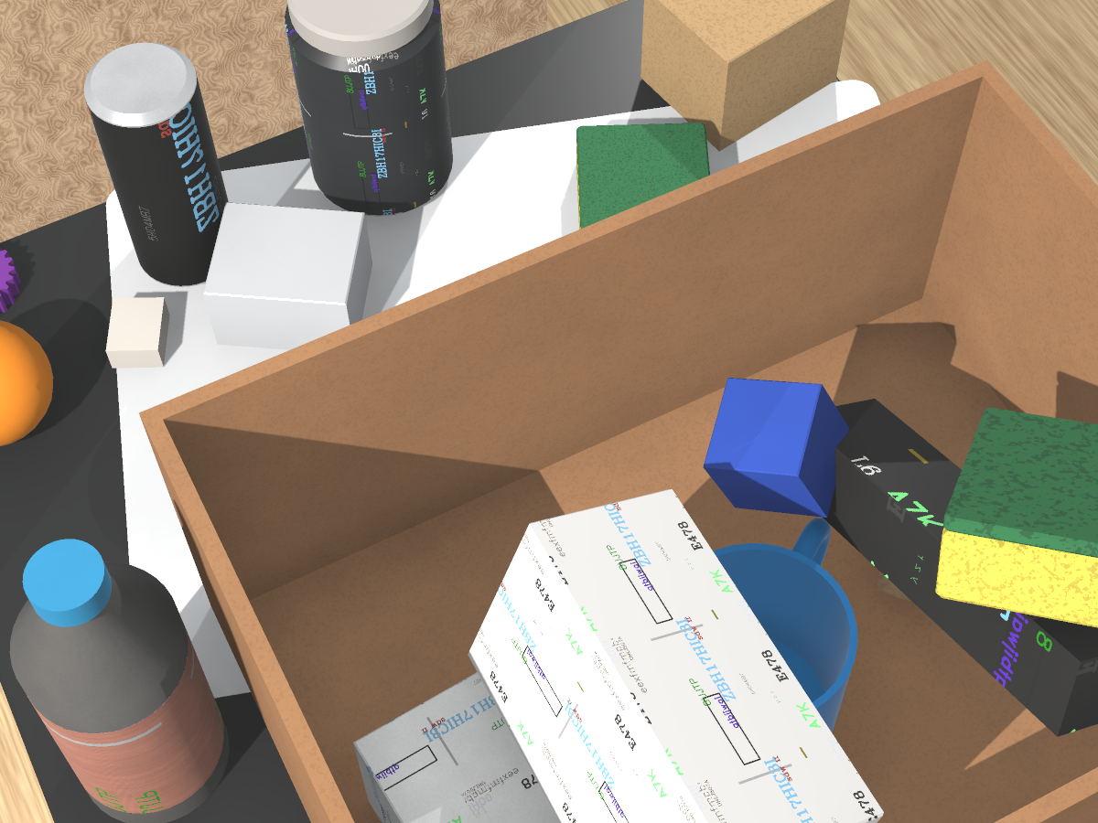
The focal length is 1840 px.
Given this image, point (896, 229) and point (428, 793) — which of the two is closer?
point (428, 793)

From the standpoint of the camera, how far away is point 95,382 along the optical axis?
36.71 inches

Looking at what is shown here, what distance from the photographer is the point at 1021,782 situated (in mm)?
810

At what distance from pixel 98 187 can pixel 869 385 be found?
707mm

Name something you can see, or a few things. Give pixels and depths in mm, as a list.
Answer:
- can [159, 157]: 873 mm
- bottle [118, 684]: 701 mm

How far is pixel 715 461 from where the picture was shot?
30.62 inches

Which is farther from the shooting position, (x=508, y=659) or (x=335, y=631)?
(x=335, y=631)

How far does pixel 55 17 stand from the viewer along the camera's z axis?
1247mm

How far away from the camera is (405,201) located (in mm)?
974

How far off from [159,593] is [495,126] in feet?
1.30

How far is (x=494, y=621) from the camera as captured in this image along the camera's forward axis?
72.7cm

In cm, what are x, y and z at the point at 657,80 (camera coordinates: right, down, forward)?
(6.0, -18.5, 102.3)

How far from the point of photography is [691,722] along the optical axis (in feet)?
2.13

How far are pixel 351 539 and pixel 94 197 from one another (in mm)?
634

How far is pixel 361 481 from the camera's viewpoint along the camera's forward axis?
2.711 ft

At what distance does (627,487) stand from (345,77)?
9.52 inches

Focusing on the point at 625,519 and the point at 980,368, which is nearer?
the point at 625,519

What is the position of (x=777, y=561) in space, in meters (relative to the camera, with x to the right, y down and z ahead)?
(0.097, 0.064, 0.783)
